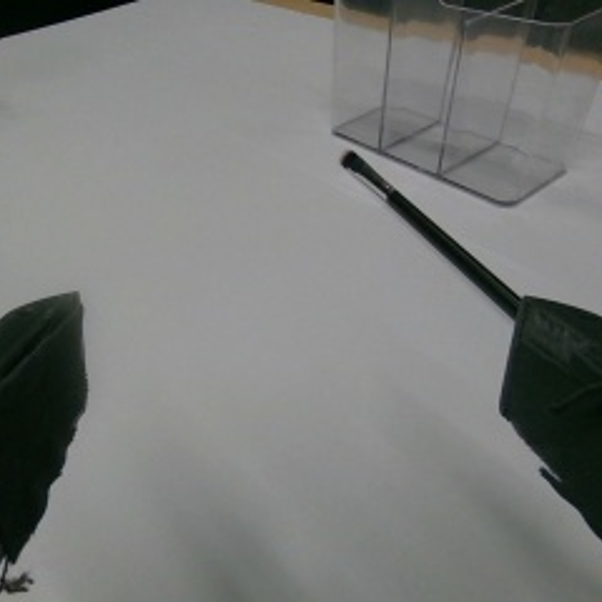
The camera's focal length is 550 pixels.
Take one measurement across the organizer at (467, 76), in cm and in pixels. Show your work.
Real size ~ 13.3 cm
Edges: (334, 101), (590, 101)
Size in the image = 590 - 334 = 256 px
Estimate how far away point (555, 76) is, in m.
0.228
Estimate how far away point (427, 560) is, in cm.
14.9
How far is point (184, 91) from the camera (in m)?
0.420
